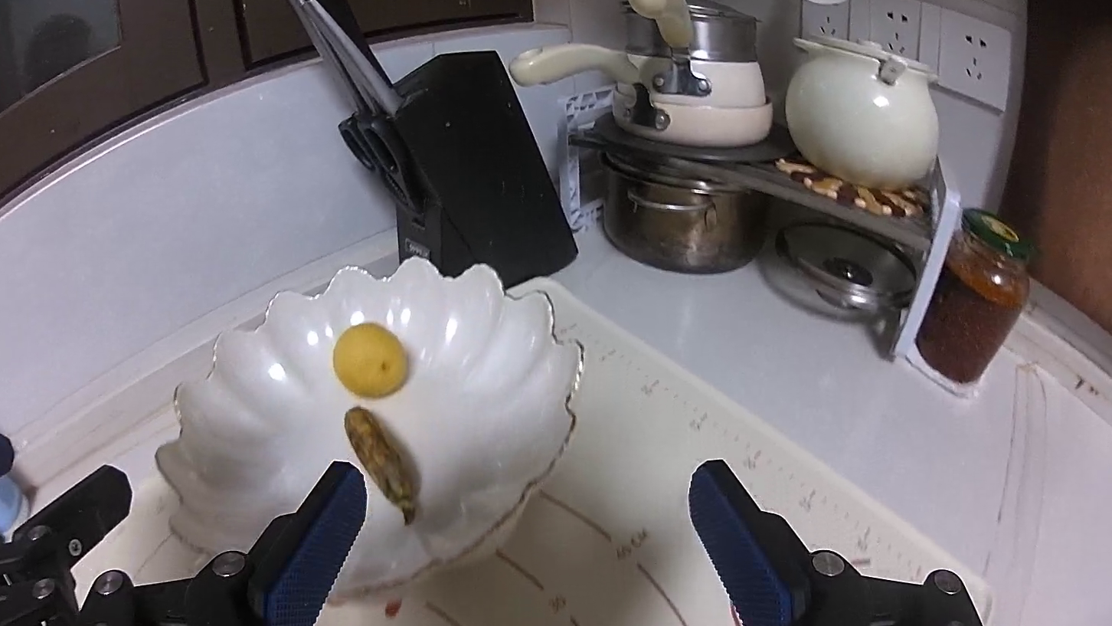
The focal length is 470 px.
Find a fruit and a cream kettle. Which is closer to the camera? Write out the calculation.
Fruit: pixel (368, 356), depth ≈ 33.5 cm
Cream kettle: pixel (858, 107), depth ≈ 28.8 cm
Depths: 28.8 < 33.5
Closer: cream kettle
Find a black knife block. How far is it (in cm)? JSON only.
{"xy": [488, 201], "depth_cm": 38.8}
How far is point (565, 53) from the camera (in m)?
0.309
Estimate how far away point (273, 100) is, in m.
0.336
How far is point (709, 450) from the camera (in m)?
0.299
